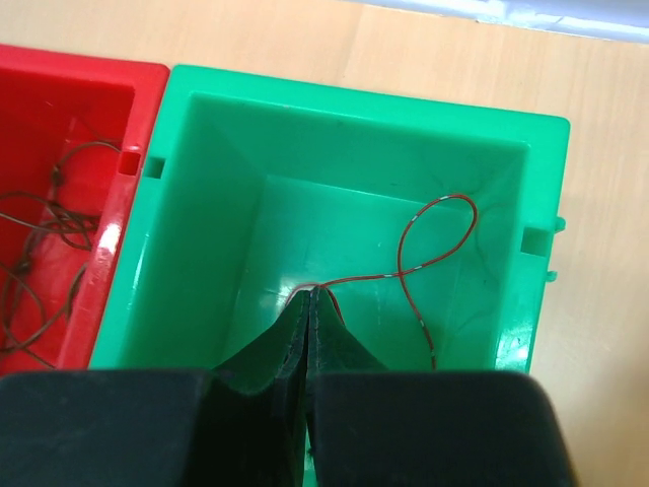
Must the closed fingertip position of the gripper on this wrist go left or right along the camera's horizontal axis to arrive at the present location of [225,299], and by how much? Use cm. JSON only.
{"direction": "left", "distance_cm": 4.1}

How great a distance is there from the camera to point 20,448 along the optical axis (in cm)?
3.0

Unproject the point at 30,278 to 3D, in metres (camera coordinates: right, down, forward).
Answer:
(-0.164, 0.018, 0.219)

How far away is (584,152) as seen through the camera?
17.9 cm

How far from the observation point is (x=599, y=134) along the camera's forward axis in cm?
17.9

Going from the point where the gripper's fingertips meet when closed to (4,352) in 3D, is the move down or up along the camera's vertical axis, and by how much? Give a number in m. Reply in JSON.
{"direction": "down", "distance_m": 0.038}

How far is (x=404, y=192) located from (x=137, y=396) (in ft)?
0.53

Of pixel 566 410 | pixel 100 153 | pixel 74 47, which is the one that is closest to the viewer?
pixel 566 410

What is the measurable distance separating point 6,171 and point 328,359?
0.21 metres

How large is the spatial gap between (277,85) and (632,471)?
0.652 feet

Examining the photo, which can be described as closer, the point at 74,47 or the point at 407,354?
the point at 407,354

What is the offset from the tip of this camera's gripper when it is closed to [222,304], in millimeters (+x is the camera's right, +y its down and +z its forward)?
(-41, 7, 30)

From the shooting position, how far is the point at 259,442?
0.171 ft

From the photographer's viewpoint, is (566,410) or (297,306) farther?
(566,410)

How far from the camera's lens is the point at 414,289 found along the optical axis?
0.18 m

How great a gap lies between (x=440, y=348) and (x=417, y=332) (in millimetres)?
12

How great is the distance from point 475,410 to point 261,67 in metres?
0.22

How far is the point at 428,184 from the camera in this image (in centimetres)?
16.5

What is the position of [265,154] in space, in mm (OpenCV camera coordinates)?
(-27, -40, 174)

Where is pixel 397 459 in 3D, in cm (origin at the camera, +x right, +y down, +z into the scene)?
(0.5, 1.6, 2.9)

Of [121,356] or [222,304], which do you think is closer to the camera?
[121,356]

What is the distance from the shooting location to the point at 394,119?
12.5cm

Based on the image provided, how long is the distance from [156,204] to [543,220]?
0.384ft

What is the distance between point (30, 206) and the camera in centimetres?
21.6

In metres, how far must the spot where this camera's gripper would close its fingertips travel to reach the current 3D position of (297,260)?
0.05

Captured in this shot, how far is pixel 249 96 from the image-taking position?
0.13 m

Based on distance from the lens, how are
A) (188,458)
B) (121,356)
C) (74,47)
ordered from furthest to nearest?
1. (74,47)
2. (121,356)
3. (188,458)
